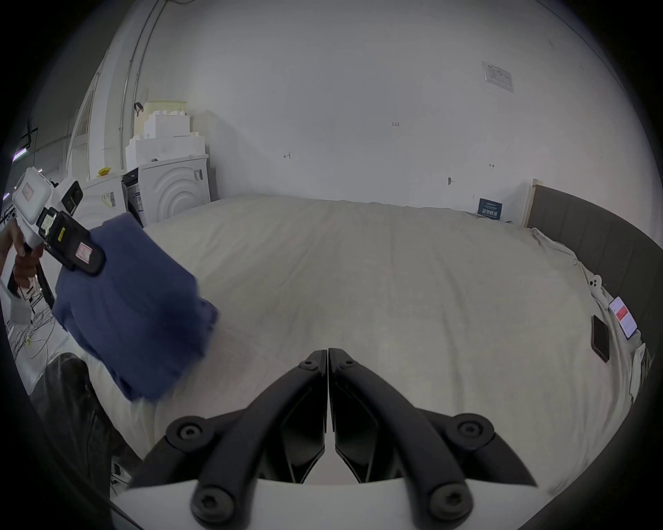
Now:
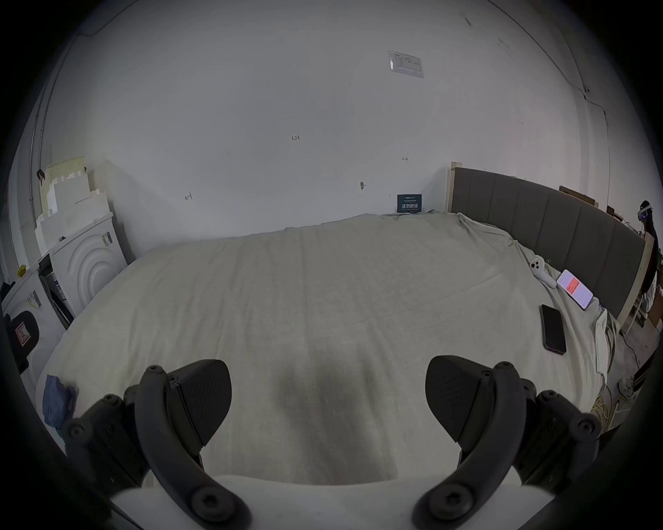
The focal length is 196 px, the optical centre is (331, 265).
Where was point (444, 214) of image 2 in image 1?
[520, 227]
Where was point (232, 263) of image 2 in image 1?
[323, 212]
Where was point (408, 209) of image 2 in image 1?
[487, 214]
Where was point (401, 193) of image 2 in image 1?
[484, 197]
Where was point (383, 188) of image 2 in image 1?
[466, 189]
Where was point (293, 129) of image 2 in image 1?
[394, 116]
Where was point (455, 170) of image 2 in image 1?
[535, 187]
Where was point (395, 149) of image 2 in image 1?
[483, 154]
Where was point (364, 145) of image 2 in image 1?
[456, 144]
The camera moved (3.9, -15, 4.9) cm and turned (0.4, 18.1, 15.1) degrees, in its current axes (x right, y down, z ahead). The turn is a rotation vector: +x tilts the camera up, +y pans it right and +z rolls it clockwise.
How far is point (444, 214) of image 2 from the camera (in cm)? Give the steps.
In image 1: (520, 227)
Lens distortion: too large to triangulate
Depth ~ 97.8 cm
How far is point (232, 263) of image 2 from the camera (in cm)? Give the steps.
In image 1: (323, 212)
Lens distortion: too large to triangulate
Depth ~ 64.4 cm
